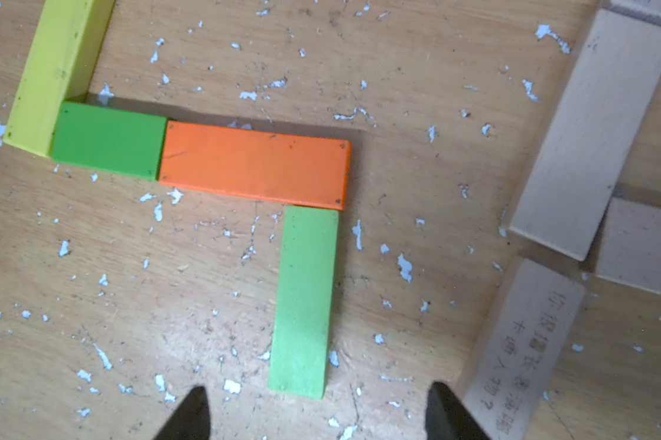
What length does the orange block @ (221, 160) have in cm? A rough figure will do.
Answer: 9 centimeters
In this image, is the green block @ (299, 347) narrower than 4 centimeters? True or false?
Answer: true
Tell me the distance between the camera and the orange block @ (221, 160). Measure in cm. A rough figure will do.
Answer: 18 centimeters
